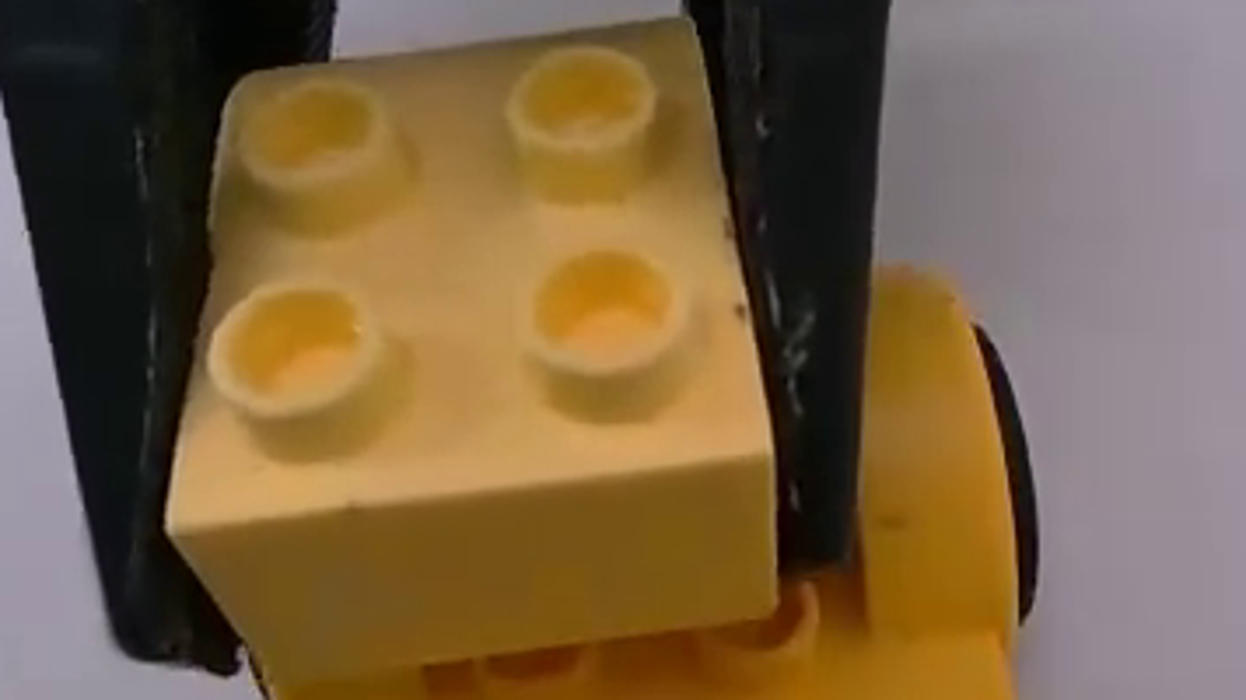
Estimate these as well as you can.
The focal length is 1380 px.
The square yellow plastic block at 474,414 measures three centimetres across.
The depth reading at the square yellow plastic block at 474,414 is eight centimetres.
